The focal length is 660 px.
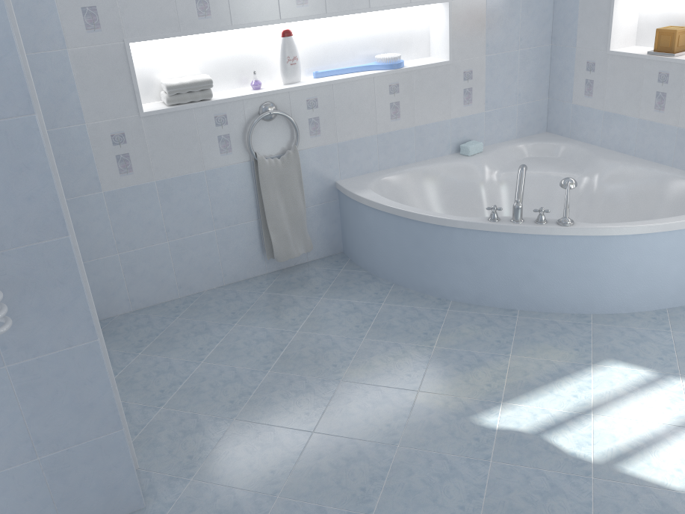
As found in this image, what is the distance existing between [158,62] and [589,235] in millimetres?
2222

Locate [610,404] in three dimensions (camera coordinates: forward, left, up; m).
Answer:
(2.52, -1.02, -0.56)

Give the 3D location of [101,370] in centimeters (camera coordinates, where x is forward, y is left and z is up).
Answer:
(199, 72, -34)

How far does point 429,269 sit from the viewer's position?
3.33 m

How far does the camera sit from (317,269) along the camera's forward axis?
3.78 meters

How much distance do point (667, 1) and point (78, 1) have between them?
9.73 feet

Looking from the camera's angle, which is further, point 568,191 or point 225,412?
point 568,191

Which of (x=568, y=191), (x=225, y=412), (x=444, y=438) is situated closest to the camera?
(x=444, y=438)

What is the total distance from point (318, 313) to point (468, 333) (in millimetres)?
758

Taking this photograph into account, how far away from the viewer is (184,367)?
9.78 feet

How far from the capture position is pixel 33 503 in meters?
2.05

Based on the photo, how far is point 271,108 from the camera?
3.42 m

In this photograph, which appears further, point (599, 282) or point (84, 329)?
point (599, 282)

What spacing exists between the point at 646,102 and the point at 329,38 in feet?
5.79

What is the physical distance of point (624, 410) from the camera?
2.48m

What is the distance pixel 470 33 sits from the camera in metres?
3.82

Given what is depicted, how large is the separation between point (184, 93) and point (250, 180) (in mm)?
559

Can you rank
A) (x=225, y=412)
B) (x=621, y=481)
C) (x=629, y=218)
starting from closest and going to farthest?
1. (x=621, y=481)
2. (x=225, y=412)
3. (x=629, y=218)

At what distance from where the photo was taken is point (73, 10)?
289 centimetres

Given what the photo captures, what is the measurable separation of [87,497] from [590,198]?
9.73 feet

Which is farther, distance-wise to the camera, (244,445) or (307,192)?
(307,192)

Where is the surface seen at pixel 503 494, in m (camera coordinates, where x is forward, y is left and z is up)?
(2.16, -0.53, -0.78)

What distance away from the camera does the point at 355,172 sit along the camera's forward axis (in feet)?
12.5
